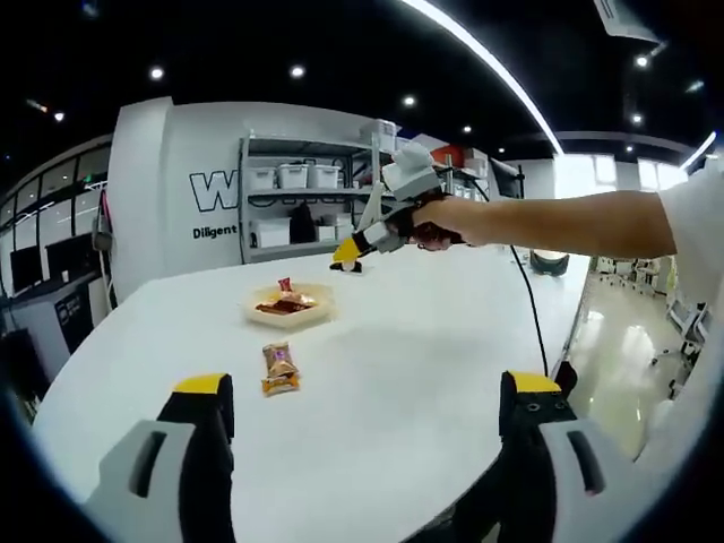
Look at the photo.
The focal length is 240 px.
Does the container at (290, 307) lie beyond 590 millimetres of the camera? no
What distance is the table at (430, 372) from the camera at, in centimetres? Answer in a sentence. In camera coordinates, the table at (430, 372) has a depth of 28.9 centimetres.
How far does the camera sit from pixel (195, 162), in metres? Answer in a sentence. Seen from the camera, pixel (195, 162) lies at a depth of 1.981 metres.
